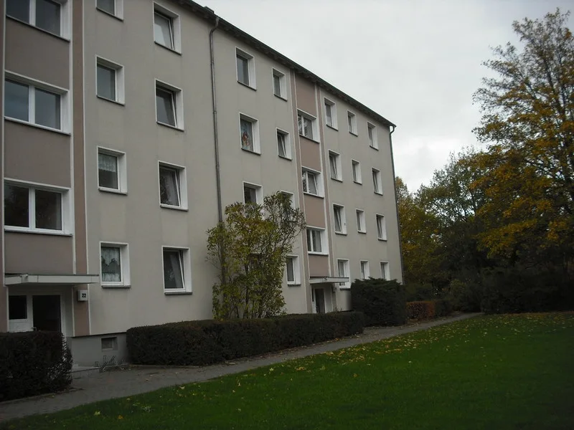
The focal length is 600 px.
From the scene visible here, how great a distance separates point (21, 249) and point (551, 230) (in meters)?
23.0

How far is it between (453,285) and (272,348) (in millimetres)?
27923

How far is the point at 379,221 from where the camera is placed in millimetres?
36406

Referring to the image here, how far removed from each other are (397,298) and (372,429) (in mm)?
23259

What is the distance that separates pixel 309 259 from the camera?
27.8 meters

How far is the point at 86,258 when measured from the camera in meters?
16.5

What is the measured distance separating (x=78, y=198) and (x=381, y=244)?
22183 millimetres

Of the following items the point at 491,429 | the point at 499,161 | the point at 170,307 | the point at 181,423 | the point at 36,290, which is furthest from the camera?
the point at 499,161

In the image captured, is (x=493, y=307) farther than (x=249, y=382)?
Yes

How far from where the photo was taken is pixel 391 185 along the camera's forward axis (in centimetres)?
3844

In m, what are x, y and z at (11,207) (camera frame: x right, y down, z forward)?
(-6.84, -0.19, 14.98)

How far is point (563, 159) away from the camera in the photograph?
96.0 ft

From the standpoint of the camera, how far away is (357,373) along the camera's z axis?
1166cm

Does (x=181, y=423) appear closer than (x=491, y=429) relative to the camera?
No

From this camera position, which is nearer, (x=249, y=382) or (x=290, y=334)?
(x=249, y=382)

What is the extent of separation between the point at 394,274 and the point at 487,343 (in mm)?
19739

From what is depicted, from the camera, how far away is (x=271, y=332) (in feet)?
62.5

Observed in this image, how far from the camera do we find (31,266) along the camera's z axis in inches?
589

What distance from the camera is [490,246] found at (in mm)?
32562

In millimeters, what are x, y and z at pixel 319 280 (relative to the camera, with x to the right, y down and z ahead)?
(1474, 2964, 27281)

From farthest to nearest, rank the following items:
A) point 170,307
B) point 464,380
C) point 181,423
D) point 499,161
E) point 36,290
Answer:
point 499,161
point 170,307
point 36,290
point 464,380
point 181,423

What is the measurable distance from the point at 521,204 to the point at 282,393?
22.9 m

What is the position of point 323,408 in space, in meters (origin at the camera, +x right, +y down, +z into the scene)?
(0.50, 2.64, 8.26)
